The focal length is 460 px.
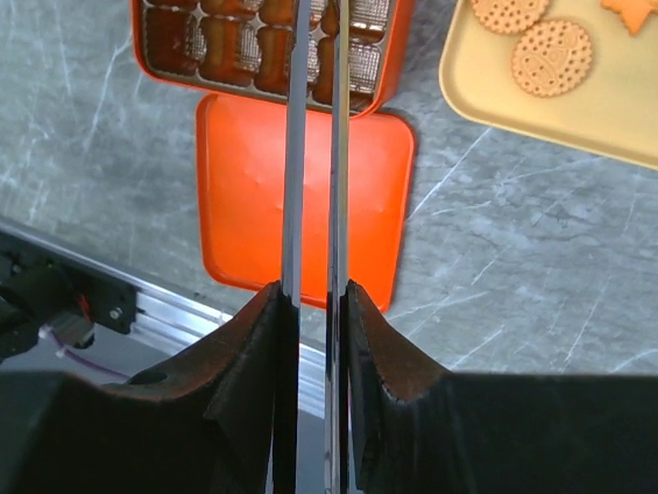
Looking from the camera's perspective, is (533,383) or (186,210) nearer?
(533,383)

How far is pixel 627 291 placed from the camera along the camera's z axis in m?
0.352

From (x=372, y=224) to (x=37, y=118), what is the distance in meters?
0.346

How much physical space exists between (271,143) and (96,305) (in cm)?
30.5

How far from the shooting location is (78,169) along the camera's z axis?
1.504 ft

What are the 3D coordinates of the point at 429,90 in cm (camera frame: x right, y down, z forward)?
(7.3, -11.4, 33.0)

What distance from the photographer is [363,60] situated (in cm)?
30.1

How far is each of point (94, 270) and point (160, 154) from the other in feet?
0.574

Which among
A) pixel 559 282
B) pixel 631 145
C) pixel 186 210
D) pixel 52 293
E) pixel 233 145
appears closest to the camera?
pixel 631 145

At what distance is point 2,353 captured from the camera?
0.431 m

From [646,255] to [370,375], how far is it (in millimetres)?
345

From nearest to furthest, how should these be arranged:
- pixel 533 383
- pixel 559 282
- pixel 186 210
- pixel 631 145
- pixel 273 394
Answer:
pixel 533 383, pixel 273 394, pixel 631 145, pixel 559 282, pixel 186 210

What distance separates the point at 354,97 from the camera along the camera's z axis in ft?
1.004

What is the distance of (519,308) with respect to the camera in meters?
0.384

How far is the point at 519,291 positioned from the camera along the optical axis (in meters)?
0.378

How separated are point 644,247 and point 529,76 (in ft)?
0.513

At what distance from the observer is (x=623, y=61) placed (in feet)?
0.938

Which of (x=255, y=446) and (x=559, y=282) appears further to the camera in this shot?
(x=559, y=282)

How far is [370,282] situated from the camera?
413mm

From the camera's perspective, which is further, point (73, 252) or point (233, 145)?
point (73, 252)

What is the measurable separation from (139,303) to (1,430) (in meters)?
0.522

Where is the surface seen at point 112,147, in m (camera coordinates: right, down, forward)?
(-0.207, -0.095, 0.434)

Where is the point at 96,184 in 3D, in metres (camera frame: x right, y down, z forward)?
(-0.236, -0.063, 0.460)
